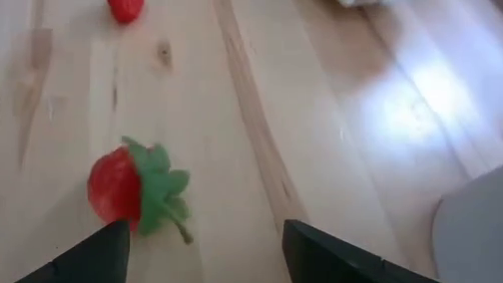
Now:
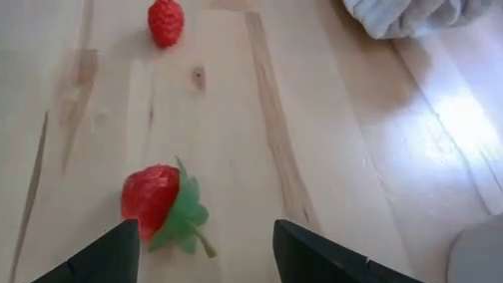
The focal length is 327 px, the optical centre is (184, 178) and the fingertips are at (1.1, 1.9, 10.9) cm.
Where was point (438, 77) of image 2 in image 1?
[410, 43]
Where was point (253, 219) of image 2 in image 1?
[232, 198]
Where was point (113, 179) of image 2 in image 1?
[78, 168]
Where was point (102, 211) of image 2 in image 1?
[68, 203]
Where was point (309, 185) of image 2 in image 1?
[288, 160]
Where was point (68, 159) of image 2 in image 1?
[25, 150]
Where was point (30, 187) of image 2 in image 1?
out of view
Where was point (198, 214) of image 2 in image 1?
[172, 197]
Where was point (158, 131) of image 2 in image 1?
[123, 113]
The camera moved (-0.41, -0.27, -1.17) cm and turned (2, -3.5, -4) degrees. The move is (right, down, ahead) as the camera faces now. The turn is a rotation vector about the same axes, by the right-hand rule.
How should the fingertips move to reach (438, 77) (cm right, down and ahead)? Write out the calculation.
Match in image 1: (410, 43)
Lens distortion: small, but there's too little parallax to triangulate reliably
Depth by eye ≈ 21.8 cm
Right of the camera ≈ 17.2 cm
Down from the camera ≈ -6.9 cm
Offset = (right, down, depth) - fingertips = (17.2, -6.9, 21.8) - (1.1, 1.9, 10.9) = (16.1, -8.8, 10.9) cm
Between the fingers? no
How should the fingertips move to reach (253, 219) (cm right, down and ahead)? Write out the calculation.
Match in image 1: (232, 198)
Lens distortion: small
With the camera's turn undone = (232, 198) rotated by (-2, 3.5, 4) degrees = (251, 214)
Disparity in y = 214 - 219 = -5 px, too small to triangulate
Depth by eye ≈ 15.5 cm
Right of the camera = (x - centre x) × depth / focal length = (253 - 184) × 15.5 / 327 = 3.3 cm
Down from the camera = (y - centre y) × depth / focal length = (219 - 178) × 15.5 / 327 = 1.9 cm
Offset = (right, down, depth) - fingertips = (3.3, 1.9, 15.5) - (1.1, 1.9, 10.9) = (2.2, 0.0, 4.6) cm
Between the fingers? no
